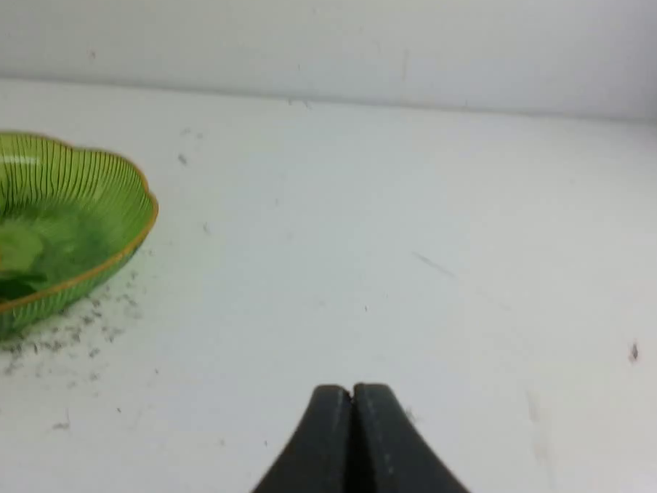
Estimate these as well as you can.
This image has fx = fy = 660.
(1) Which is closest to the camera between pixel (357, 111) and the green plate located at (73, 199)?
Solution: green plate located at (73, 199)
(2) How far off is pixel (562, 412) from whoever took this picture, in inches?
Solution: 13.3
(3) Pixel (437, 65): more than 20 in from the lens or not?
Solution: yes
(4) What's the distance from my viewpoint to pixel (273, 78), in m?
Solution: 0.751
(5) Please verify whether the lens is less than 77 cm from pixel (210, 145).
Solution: yes
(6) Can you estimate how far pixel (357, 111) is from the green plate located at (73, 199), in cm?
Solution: 35.5
